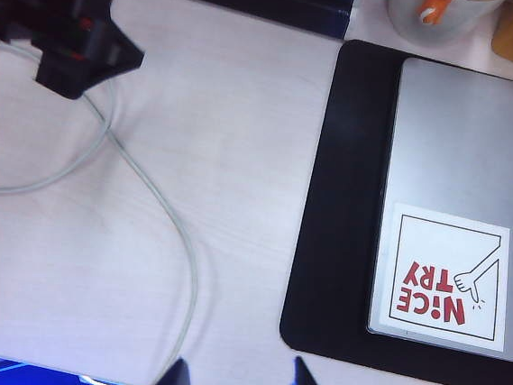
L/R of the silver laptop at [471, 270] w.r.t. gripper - Right
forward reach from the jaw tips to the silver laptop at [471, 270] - 176 mm
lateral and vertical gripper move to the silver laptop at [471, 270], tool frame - Right 145 mm and down 120 mm
